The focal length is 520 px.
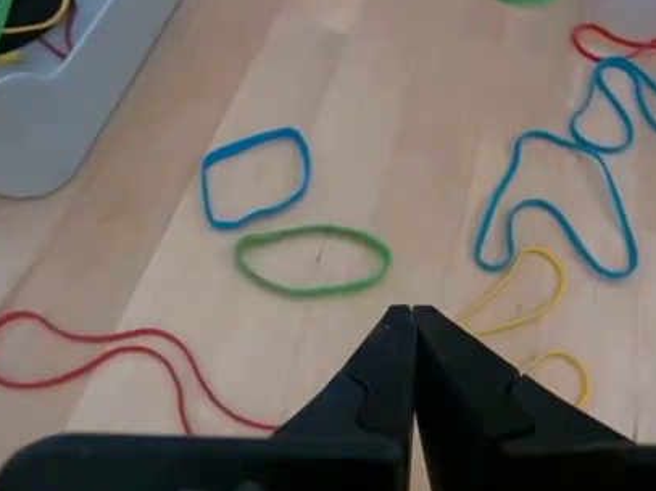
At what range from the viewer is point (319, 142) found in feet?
0.928

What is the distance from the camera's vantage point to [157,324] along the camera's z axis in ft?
0.768

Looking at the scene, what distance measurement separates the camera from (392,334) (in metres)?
0.089

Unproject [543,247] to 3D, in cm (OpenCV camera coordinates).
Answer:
(11.3, 0.1, 26.9)

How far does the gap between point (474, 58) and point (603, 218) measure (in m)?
0.125

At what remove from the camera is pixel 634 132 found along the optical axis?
0.308m

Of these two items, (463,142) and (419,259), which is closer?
(419,259)

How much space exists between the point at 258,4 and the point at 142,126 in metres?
0.112

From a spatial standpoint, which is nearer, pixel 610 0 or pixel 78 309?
pixel 78 309

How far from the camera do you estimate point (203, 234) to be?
254 millimetres

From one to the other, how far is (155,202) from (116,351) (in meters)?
0.075

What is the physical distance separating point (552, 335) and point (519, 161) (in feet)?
0.329

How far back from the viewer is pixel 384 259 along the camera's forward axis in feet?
0.845

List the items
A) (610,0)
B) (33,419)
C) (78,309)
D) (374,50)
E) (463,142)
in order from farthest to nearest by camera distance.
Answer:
(610,0) → (374,50) → (463,142) → (78,309) → (33,419)

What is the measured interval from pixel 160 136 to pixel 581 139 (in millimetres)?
238

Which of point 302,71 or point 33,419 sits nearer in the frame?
point 33,419

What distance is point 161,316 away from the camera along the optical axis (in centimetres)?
23.6

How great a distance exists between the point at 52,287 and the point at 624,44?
37.2 cm

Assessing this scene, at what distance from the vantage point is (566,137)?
0.301 meters

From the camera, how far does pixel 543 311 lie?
0.253 metres

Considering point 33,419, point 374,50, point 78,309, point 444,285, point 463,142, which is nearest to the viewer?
point 33,419

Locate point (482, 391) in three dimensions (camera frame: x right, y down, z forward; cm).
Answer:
(2.0, 1.9, 6.8)

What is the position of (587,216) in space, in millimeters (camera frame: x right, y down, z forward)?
(142, -16, 279)
